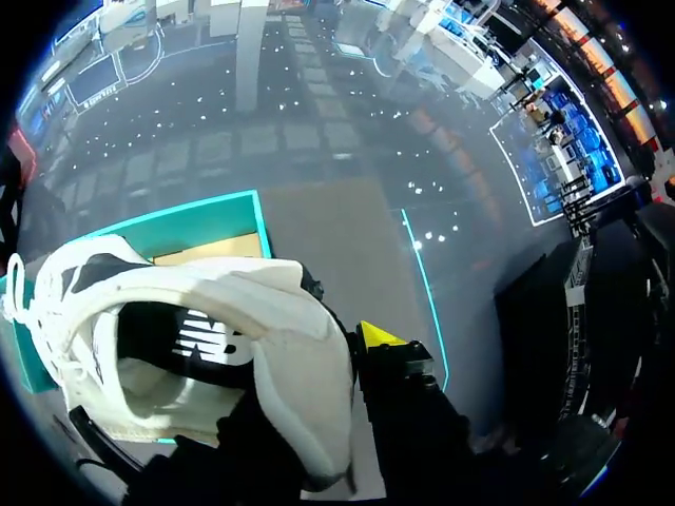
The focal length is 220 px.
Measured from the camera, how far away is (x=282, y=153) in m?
0.448

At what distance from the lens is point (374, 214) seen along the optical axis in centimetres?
47.7

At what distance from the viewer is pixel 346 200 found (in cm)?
46.4

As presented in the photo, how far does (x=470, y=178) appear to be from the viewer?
0.649 m

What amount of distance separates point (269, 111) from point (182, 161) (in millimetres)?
245

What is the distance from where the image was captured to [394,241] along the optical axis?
0.474 metres

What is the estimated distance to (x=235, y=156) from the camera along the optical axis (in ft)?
1.355

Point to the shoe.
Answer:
[189,348]

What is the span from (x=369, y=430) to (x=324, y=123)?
0.716m

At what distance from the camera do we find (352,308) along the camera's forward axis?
0.406m

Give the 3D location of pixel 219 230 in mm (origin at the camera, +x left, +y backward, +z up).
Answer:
(188, -315, 21)

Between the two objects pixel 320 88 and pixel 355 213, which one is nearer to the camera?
pixel 355 213

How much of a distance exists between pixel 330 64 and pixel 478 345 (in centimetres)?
100.7

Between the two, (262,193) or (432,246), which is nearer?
(262,193)

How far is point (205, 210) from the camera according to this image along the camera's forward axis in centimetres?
24.7

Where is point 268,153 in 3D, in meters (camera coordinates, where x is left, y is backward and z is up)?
(0.154, -0.438, 0.195)

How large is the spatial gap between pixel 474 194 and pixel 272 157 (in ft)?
2.016

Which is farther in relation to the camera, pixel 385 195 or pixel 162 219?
pixel 385 195
